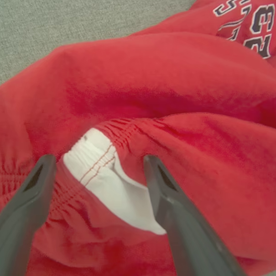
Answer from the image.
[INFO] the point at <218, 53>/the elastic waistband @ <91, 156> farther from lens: point at <218, 53>
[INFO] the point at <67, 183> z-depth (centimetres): 10
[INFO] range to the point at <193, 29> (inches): 5
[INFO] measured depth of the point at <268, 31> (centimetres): 17
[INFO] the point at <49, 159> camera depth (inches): 4
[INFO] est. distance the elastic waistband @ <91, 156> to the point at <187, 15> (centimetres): 11
